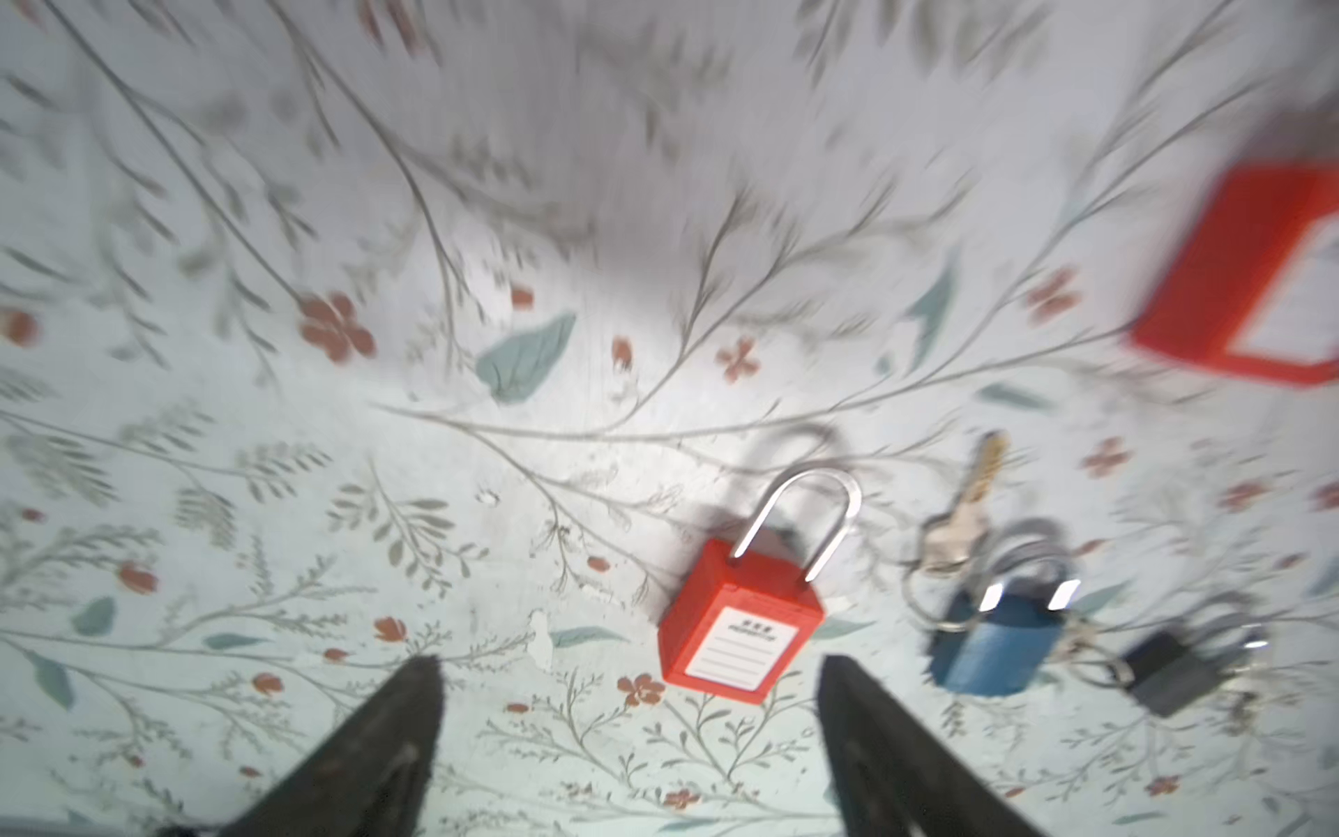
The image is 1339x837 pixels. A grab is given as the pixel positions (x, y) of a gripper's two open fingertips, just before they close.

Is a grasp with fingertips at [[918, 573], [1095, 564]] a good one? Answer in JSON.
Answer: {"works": false, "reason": "misses"}

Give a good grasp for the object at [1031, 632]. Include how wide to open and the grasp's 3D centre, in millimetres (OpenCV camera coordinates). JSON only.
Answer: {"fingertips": [[893, 610], [1100, 638]], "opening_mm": 85, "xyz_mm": [137, 73, 173]}

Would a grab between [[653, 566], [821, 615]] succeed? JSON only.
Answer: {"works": true}

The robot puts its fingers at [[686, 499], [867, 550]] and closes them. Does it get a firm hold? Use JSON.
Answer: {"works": false, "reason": "misses"}

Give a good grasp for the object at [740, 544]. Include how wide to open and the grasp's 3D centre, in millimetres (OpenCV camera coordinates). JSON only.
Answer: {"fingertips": [[634, 578], [819, 638]], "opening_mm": 74, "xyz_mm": [35, 64, 164]}

